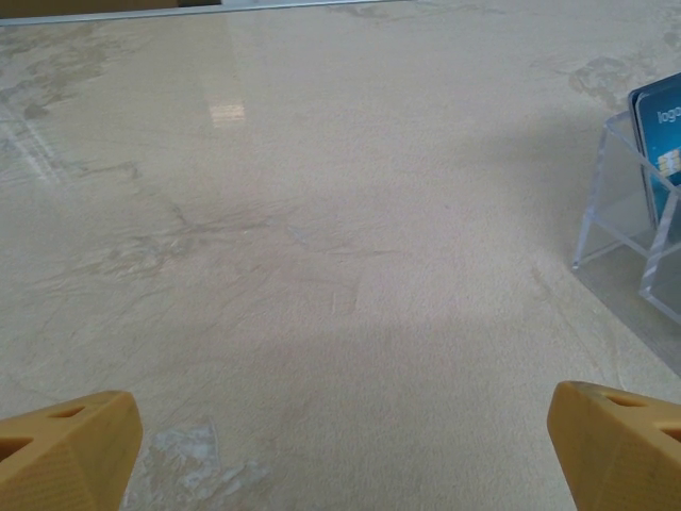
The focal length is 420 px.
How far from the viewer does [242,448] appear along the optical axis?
145 mm

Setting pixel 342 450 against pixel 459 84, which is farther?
pixel 459 84

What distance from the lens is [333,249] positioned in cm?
19.8

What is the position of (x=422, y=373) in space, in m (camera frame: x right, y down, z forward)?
(0.034, 0.047, 0.161)

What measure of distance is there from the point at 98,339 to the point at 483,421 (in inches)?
6.17

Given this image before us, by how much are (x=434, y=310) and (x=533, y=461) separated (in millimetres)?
65

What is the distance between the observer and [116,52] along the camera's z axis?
31.9 cm

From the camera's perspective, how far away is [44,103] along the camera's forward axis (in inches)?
10.99

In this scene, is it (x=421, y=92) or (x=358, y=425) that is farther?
(x=421, y=92)

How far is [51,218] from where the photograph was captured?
21.4cm

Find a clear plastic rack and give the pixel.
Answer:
(609, 202)

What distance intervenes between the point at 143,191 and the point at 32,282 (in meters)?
0.069

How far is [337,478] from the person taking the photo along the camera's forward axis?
139 millimetres

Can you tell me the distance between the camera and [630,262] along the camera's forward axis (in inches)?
7.42

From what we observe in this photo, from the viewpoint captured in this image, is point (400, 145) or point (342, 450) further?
point (400, 145)

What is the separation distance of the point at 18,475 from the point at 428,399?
0.411 ft

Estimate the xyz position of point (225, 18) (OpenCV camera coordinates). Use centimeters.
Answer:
(-9.4, -19.9, 34.9)

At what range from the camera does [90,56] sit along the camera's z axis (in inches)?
12.45
